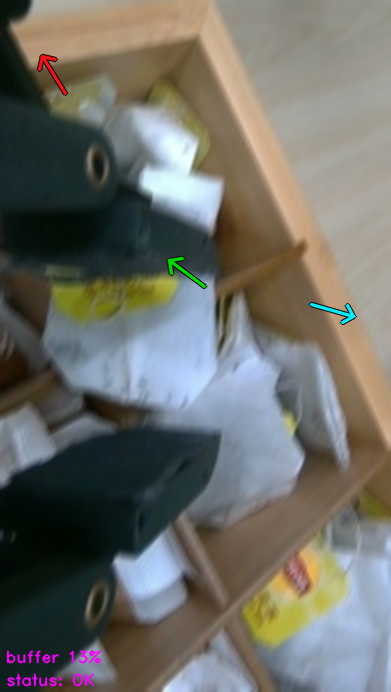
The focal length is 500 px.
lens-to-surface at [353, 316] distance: 15.2 centimeters
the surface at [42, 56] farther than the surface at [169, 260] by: 3.7 centimeters
